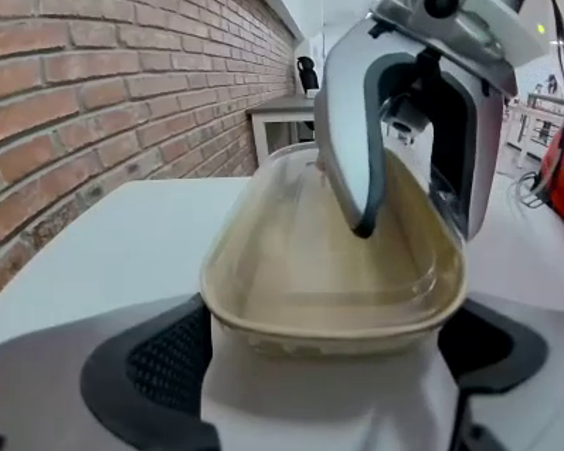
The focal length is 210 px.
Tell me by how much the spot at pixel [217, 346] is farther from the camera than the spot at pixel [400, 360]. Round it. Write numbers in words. three centimetres
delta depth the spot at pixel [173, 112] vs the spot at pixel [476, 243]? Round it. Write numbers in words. forty-three centimetres
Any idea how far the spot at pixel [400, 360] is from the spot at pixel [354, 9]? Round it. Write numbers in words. three hundred eighty-one centimetres
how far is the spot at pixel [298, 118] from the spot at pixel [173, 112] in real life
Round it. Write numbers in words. sixty-three centimetres
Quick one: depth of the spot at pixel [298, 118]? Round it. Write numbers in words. one hundred centimetres
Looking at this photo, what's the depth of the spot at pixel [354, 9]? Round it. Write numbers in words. two hundred two centimetres
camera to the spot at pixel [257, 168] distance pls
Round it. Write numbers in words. one hundred twenty-five centimetres
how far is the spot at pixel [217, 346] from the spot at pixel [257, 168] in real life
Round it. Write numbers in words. one hundred twenty centimetres
